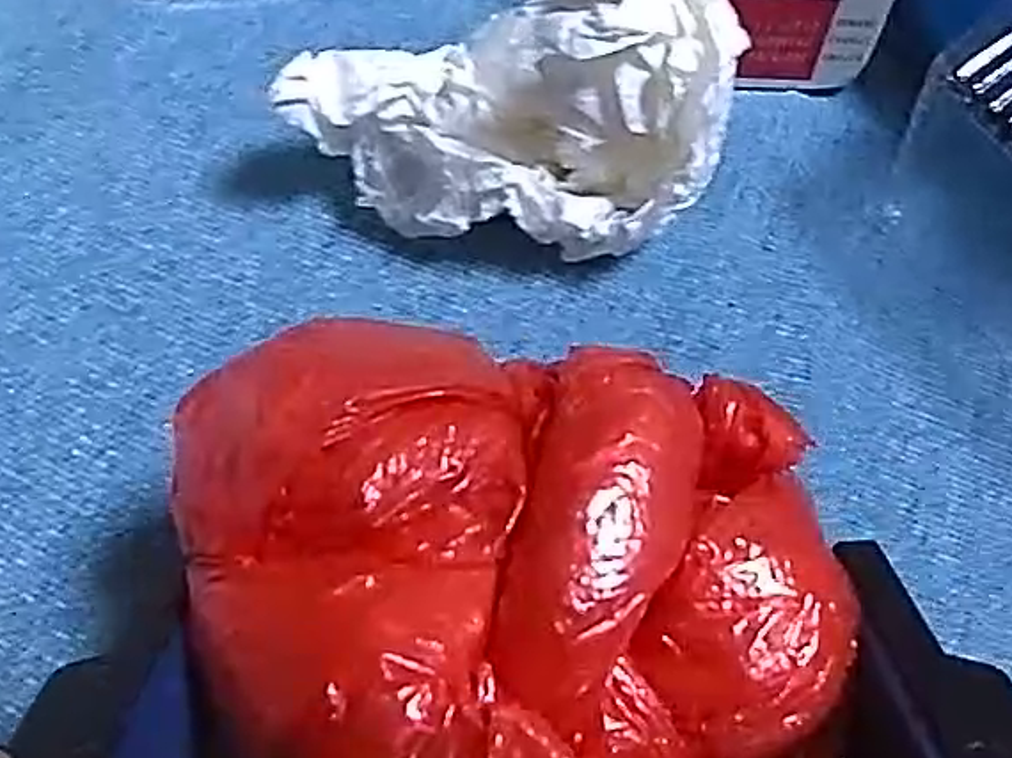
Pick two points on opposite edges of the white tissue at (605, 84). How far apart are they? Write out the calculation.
Physical size ≈ 6.5 cm
Edge pixels: (362, 200), (737, 22)
Size in pixels = √((737 - 362)² + (200 - 22)²) = 415 px
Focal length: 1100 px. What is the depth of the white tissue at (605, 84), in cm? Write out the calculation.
Distance from the camera = focal length · physical size / size in pixels = 1100 · 6.5 / 415 = 17.2 cm
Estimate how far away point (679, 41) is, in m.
0.157
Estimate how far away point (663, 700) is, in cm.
9.4
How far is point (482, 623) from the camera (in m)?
0.094
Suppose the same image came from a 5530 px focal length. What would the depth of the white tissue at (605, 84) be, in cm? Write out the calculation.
Distance from the camera = focal length · physical size / size in pixels = 5530 · 6.5 / 415 = 86.6 cm
